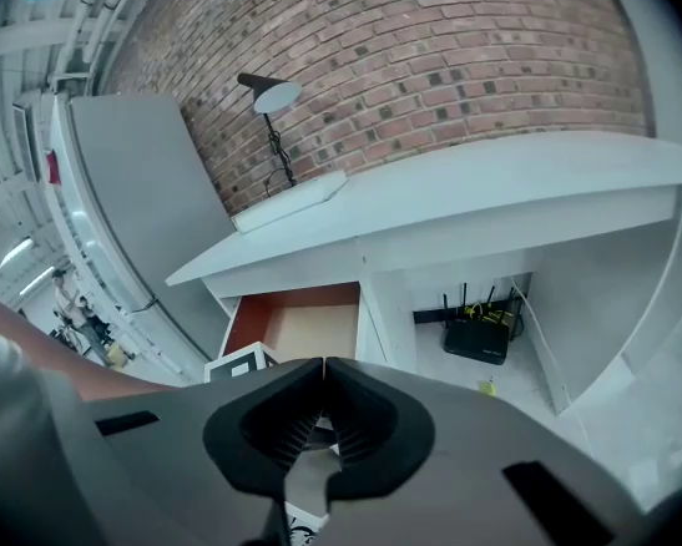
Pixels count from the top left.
depth reading for the black router @ (480, 339) (centimetres): 65.3
d(the lamp @ (267, 97), the black router @ (480, 339)) (centimetres): 107.6
the lamp @ (267, 97) distance from viewpoint (centimetres): 35.0
proximity winner pixel (294, 259) vs pixel (476, 229): pixel (476, 229)
depth at pixel (296, 142) (centimetres): 60.0
